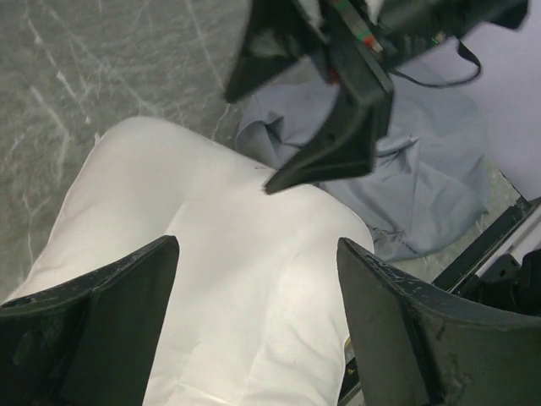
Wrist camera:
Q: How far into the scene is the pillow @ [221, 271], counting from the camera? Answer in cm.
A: 33.3
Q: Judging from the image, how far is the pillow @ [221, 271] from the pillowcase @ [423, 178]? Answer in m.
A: 0.385
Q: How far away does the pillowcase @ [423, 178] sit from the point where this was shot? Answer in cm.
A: 54.4
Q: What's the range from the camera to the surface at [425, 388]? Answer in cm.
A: 6.6
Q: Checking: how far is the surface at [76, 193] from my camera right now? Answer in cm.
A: 32.7
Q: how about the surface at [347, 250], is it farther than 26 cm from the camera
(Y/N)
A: N
